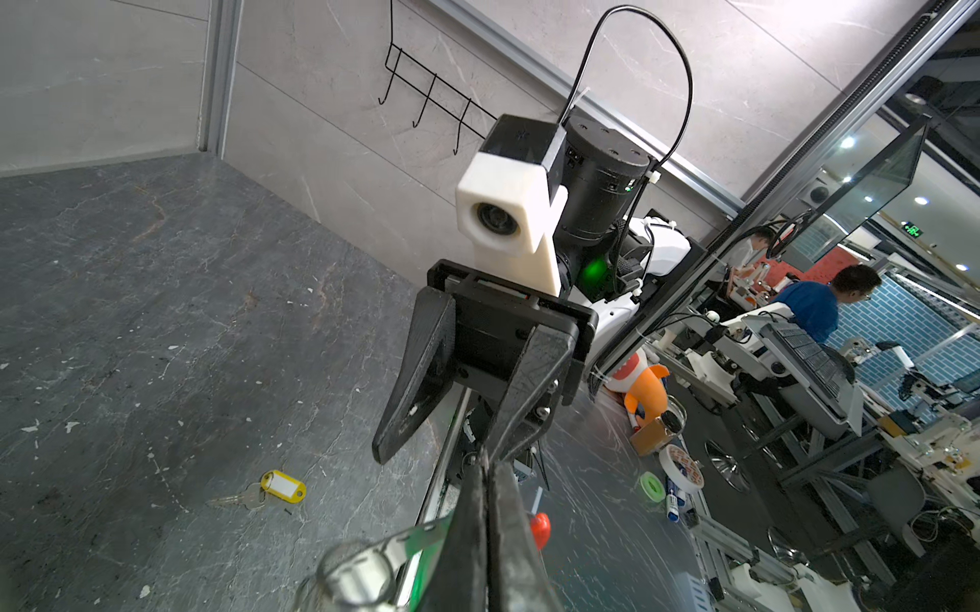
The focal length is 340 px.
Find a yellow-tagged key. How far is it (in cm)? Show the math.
Pixel: (280, 485)
Edge pixels: (263, 476), (304, 496)
Size in pixels = √((304 - 263)² + (496 - 476)²) = 46 px
Actual size ≈ 4.9 cm
Distance = focal length · actual size / size in pixels = 340 · 4.9 / 46 = 36.2 cm
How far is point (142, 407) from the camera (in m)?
0.369
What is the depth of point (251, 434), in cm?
40.4
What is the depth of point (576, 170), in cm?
21.9
